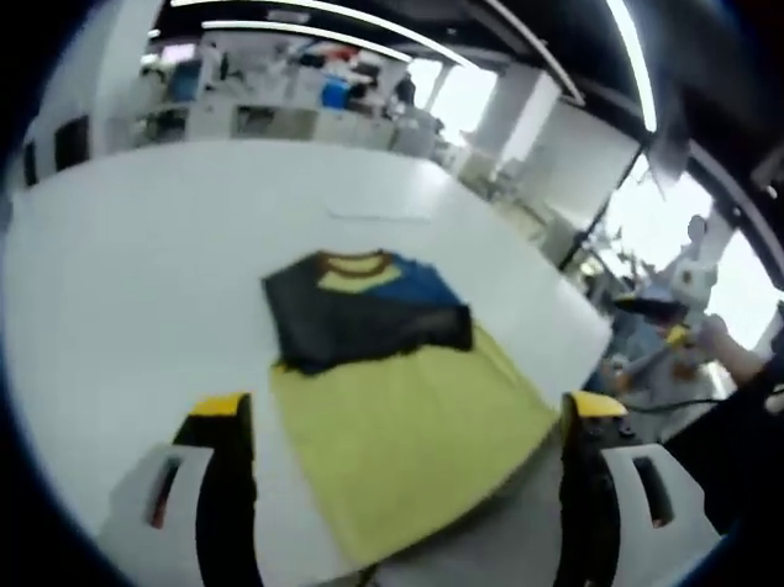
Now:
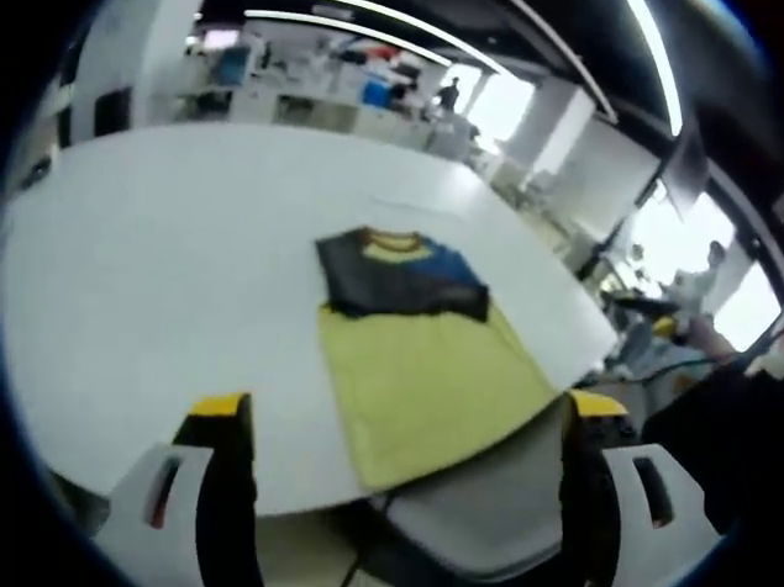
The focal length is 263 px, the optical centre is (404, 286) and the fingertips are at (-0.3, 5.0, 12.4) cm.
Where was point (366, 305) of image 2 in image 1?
[325, 358]
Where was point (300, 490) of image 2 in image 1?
[282, 571]
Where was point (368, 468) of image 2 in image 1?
[351, 544]
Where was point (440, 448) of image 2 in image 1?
[430, 511]
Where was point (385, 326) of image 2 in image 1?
[353, 376]
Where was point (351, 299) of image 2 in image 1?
[307, 352]
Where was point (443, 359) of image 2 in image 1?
[425, 407]
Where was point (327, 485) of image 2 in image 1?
[308, 563]
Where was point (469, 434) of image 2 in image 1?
[463, 489]
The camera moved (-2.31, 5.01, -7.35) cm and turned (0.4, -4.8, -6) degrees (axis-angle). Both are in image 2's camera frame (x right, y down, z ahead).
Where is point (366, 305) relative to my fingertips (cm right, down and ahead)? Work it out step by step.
In image 1: (325, 358)
Lens distortion: small
With the camera's turn undone = (325, 358) rotated by (-0.4, 4.8, 6) degrees = (341, 351)
Parallax in y = 351 - 305 = 46 px
Pixels from centre = 351 - 286 = 65 px
Depth = (focal length * move down - pixels from centre * move ahead) / parallax = (263 * 5.01 - 65 * (-7.35)) / 46 = (1317.63 - (-477.75)) / 46 = 1795.38 / 46 = 39.0 cm
Right of the camera ≈ -5.8 cm
Down from the camera ≈ 2.8 cm
Offset = (right, down, depth) - fingertips = (-5.8, 2.8, 39.0) - (-0.3, 5.0, 12.4) = (-5.5, -2.2, 26.6) cm
Between the fingers? no
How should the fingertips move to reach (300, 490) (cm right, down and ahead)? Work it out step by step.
In image 1: (282, 571)
Lens distortion: too large to triangulate
Depth ≈ 18.7 cm
Right of the camera ≈ -10.4 cm
Down from the camera ≈ 20.3 cm
Offset = (right, down, depth) - fingertips = (-10.4, 20.3, 18.7) - (-0.3, 5.0, 12.4) = (-10.1, 15.3, 6.3) cm
Between the fingers? no
